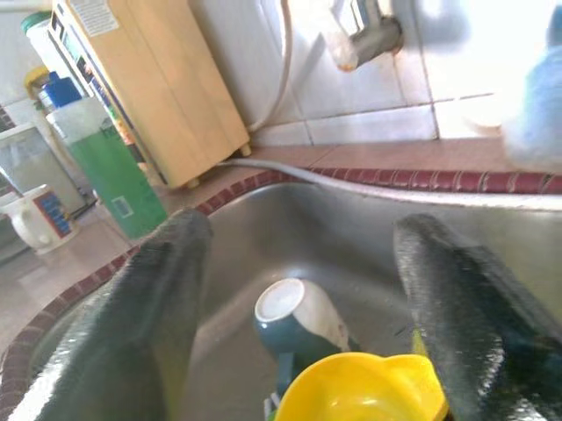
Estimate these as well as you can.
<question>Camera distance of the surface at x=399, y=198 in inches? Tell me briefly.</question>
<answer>Approximately 11.4in.</answer>
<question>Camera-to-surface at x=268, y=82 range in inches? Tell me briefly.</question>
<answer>About 19.5in from the camera.</answer>
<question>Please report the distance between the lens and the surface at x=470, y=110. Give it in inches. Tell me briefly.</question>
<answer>It's about 12.1in away.</answer>
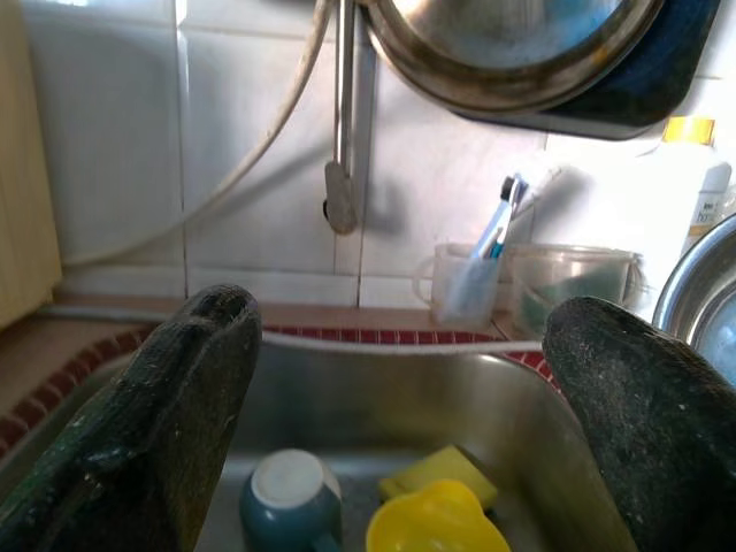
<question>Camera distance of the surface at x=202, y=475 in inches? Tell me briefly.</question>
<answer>Approximately 2.9in.</answer>
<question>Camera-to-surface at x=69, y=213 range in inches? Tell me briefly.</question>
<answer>About 18.5in from the camera.</answer>
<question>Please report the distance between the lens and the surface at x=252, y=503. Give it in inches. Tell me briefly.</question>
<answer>It's about 13.2in away.</answer>
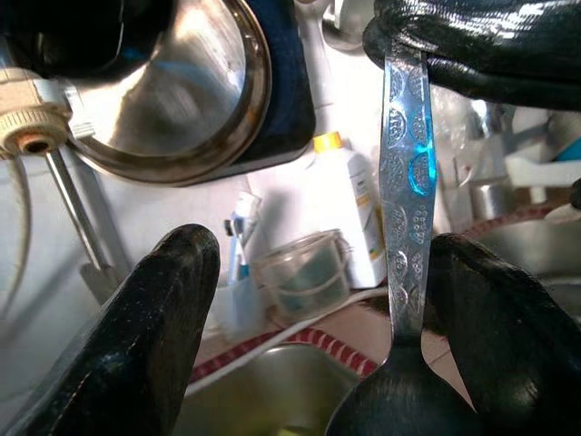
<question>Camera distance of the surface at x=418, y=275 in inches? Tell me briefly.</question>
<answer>Approximately 3.4in.</answer>
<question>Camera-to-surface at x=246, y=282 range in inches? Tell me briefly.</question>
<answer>About 18.6in from the camera.</answer>
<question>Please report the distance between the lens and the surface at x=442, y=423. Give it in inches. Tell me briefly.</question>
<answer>It's about 3.0in away.</answer>
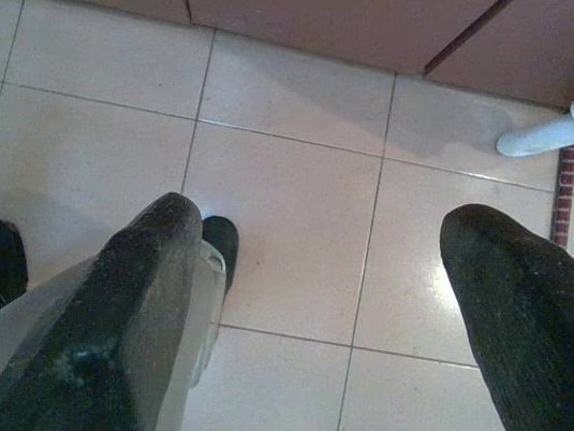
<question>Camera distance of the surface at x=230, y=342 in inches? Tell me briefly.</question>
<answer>Approximately 26.6in.</answer>
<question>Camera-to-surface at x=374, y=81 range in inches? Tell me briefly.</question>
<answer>About 27.3in from the camera.</answer>
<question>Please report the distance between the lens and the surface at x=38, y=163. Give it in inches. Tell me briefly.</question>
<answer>It's about 25.0in away.</answer>
